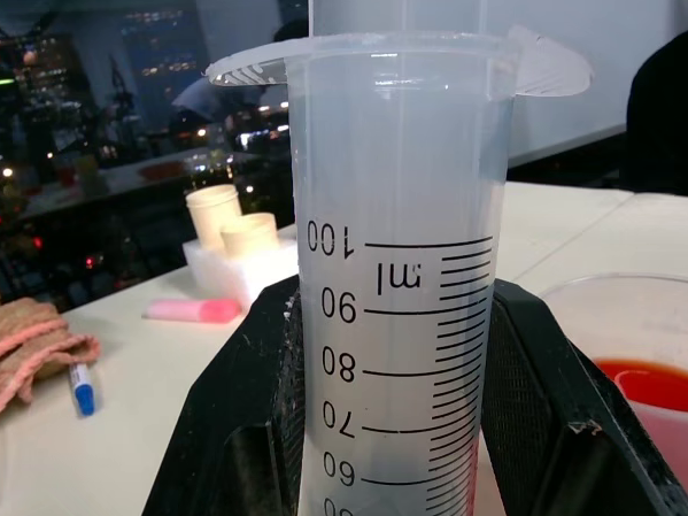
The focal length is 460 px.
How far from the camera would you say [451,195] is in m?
0.067

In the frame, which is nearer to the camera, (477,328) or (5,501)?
(477,328)

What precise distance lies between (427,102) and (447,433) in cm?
5.4

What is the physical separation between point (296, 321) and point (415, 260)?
2.5 centimetres

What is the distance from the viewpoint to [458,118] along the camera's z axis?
65mm

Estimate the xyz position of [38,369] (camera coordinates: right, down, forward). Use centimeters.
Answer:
(-26.5, 9.7, 39.2)

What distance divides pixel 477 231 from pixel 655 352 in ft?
0.626

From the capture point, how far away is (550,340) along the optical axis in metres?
0.068

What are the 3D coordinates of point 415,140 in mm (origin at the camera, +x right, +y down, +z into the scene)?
(10, -17, 65)

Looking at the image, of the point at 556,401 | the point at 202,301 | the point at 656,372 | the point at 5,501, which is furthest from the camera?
the point at 202,301

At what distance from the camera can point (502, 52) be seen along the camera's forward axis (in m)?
0.066

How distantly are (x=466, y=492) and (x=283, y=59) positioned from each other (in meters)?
0.085

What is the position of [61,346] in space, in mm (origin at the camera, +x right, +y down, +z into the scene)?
(-244, 76, 390)

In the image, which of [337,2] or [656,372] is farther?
[656,372]

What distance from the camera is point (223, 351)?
2.76 inches

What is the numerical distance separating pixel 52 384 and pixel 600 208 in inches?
25.70

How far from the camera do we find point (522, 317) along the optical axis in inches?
2.89

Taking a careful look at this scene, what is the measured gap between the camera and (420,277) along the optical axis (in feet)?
0.223

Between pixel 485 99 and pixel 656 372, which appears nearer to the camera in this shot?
pixel 485 99

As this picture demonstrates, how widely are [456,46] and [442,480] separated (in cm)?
7.1

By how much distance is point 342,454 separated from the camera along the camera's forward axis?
0.261ft

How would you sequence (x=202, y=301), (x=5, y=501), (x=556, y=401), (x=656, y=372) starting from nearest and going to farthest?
(x=556, y=401) < (x=656, y=372) < (x=5, y=501) < (x=202, y=301)

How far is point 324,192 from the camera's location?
6.9 cm
